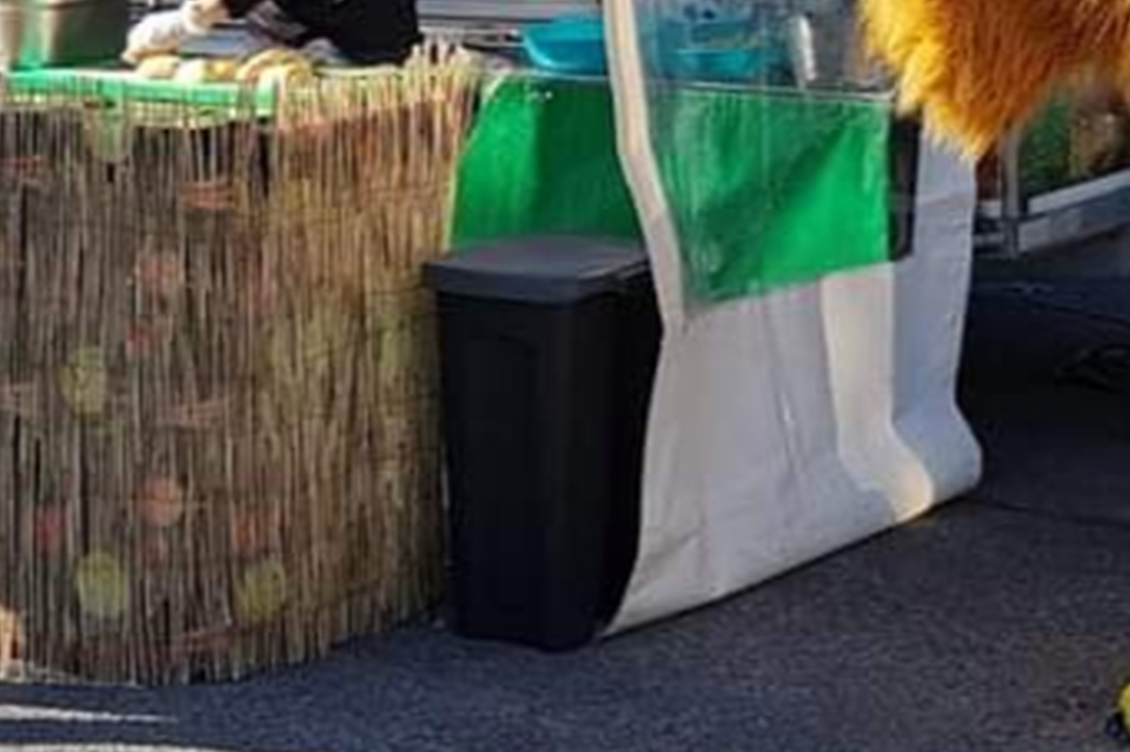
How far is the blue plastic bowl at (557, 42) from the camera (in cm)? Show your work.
Edges: (517, 46), (606, 46)
Physical span ~ 16.5 cm
Span in pixels = 606 - 517 = 89 px
Focal length ~ 2870 px
Depth = focal length * physical span / span in pixels = 2870 * 16.5 / 89 = 532.1 cm
